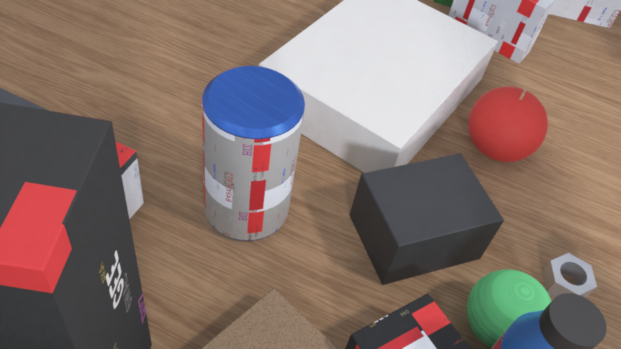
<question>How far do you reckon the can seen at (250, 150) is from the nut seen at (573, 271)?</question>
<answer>approx. 273 mm</answer>
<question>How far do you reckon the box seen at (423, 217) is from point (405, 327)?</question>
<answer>approx. 82 mm</answer>
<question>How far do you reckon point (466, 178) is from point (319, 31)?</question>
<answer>approx. 198 mm</answer>
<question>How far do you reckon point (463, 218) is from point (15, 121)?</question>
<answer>approx. 303 mm</answer>
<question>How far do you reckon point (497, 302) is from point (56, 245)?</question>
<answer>approx. 290 mm</answer>
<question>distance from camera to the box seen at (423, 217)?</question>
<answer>approx. 435 mm</answer>
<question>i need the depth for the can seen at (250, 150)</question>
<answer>approx. 386 mm</answer>
